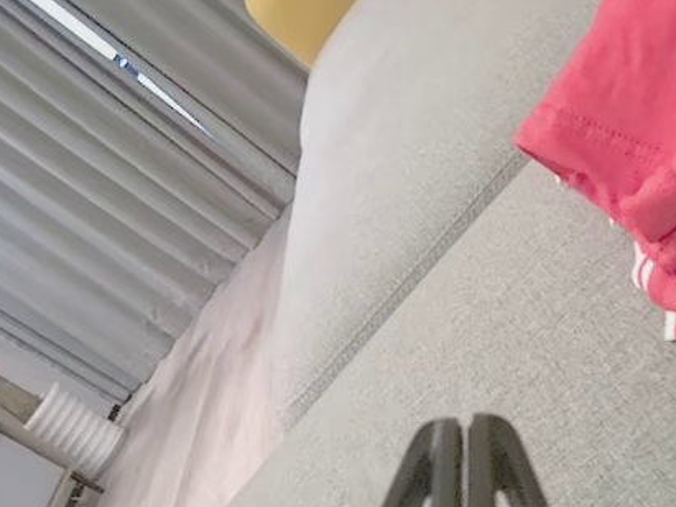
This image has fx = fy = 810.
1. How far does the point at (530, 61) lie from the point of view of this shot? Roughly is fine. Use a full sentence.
Relative to the camera, the point at (530, 61) sits at a depth of 64 centimeters.
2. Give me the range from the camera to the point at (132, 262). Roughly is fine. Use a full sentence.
The distance from the camera to the point at (132, 262) is 400 centimeters.
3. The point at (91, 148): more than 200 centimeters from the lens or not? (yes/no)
Yes.
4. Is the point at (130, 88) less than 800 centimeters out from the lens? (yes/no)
Yes.
